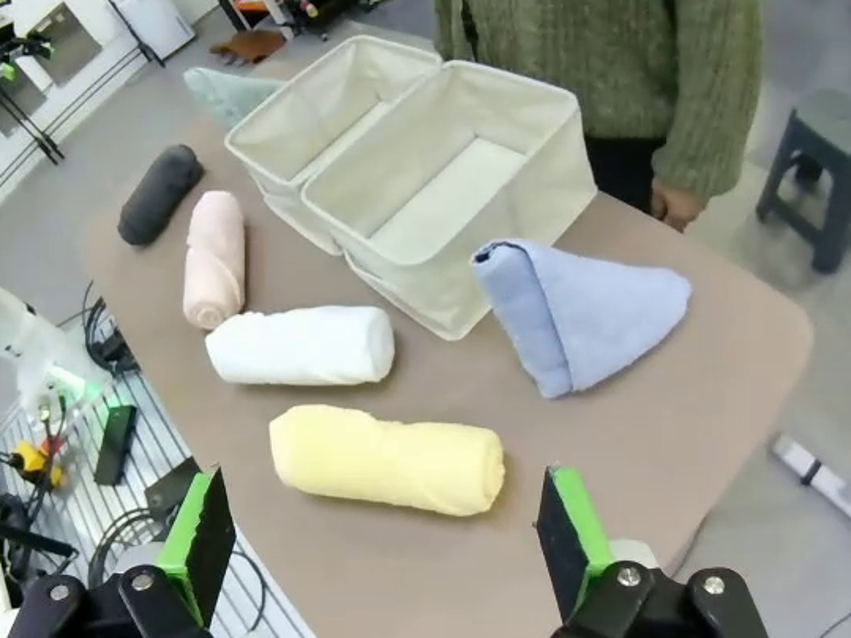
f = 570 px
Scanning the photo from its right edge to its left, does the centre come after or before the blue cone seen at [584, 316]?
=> After.
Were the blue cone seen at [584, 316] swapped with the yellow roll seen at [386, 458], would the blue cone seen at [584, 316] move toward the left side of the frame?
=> Yes.
